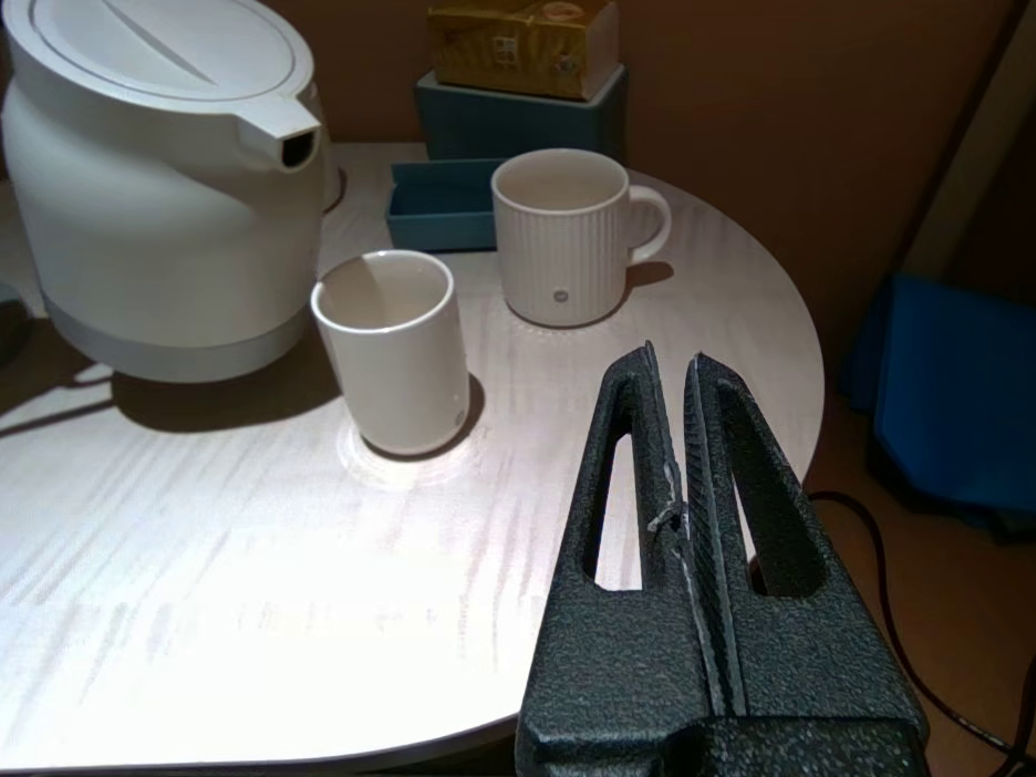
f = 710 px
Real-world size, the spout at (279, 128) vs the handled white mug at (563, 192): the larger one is the handled white mug.
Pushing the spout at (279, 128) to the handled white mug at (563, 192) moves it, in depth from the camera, farther
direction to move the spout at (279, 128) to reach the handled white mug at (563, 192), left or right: right
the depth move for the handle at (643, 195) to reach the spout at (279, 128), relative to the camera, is closer
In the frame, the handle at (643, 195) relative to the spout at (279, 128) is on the right.
